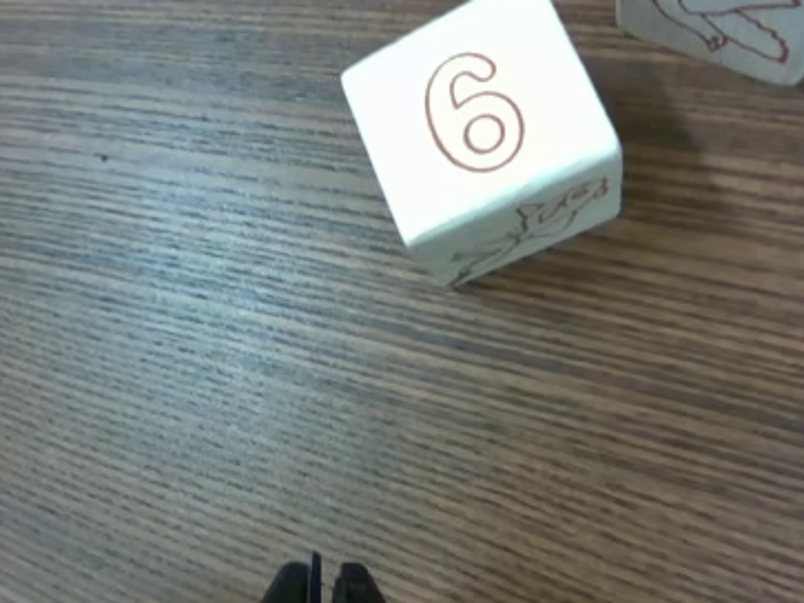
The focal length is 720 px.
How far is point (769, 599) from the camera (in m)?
0.10
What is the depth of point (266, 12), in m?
0.15
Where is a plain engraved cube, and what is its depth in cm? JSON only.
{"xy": [472, 98], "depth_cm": 9.8}
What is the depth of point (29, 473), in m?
0.16
